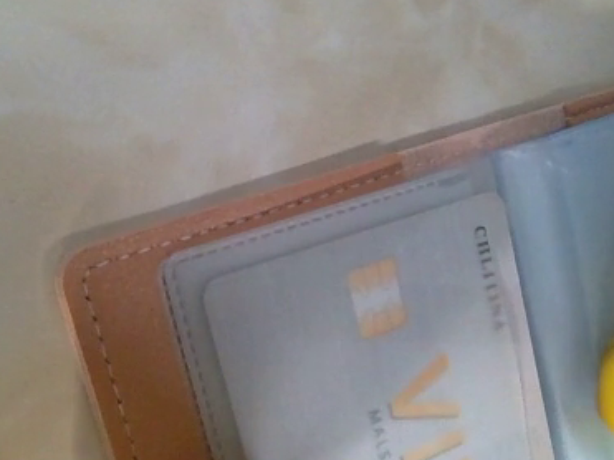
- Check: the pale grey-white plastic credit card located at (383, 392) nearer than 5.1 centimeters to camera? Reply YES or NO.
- NO
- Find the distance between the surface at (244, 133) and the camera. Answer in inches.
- around 3.8 inches
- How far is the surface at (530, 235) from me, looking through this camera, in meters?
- around 0.121 meters
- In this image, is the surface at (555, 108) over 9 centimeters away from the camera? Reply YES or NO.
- YES
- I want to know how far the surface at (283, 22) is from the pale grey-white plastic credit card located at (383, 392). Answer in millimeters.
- around 60 millimeters
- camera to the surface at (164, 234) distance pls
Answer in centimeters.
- around 8.9 centimeters
